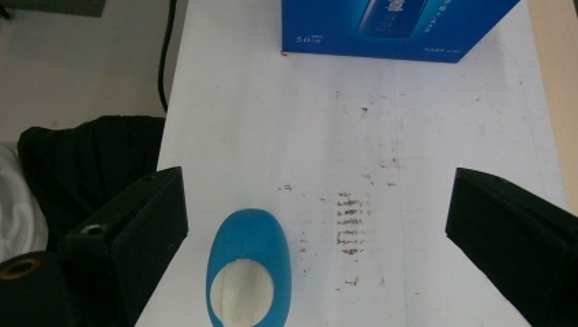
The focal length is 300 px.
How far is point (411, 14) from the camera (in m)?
0.326
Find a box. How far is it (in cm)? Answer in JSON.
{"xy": [402, 27], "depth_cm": 34.7}
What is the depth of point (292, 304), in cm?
32.5
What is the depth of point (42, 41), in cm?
118.5
